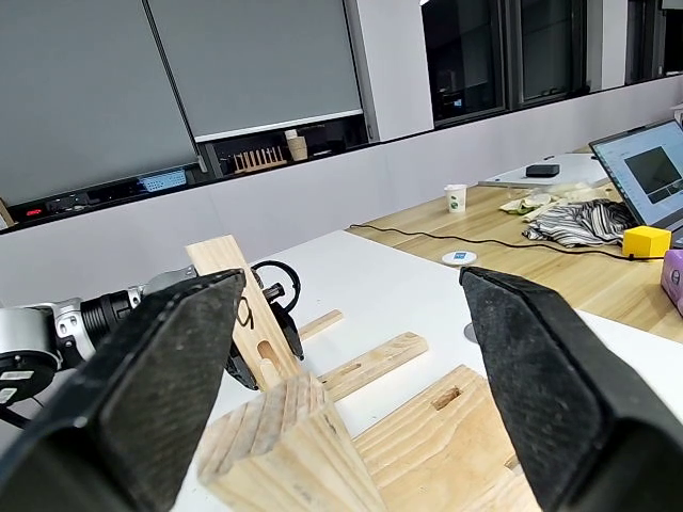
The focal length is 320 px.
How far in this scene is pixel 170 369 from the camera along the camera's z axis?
64mm

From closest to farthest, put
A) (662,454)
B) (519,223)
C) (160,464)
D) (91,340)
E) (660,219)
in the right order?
(662,454)
(160,464)
(91,340)
(660,219)
(519,223)

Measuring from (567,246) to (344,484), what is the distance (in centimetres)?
68.2

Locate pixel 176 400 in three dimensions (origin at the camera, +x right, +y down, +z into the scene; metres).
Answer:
(-0.035, 0.027, 0.066)

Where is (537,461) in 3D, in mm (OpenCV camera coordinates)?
(38, 39, 64)

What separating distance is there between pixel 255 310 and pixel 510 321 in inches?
8.58

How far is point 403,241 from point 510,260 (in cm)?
31.5

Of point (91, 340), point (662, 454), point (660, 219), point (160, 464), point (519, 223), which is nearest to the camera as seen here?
point (662, 454)

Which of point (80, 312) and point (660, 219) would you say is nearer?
point (80, 312)

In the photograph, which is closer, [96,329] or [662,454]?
[662,454]

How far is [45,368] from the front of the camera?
1.079 feet

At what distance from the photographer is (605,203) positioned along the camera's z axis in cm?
73.4

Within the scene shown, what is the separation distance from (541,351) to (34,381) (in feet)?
1.494

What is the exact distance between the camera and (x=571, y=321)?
0.062 meters

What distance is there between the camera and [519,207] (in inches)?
36.59

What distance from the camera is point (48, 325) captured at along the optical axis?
33.7cm

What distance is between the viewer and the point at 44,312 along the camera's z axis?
13.45 inches

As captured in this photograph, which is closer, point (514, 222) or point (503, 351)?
point (503, 351)

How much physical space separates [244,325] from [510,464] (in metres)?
0.242

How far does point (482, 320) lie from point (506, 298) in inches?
0.59

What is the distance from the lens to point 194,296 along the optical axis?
0.073m

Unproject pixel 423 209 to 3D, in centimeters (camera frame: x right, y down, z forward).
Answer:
(28.4, -21.8, 120.7)

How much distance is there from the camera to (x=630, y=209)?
2.104 ft
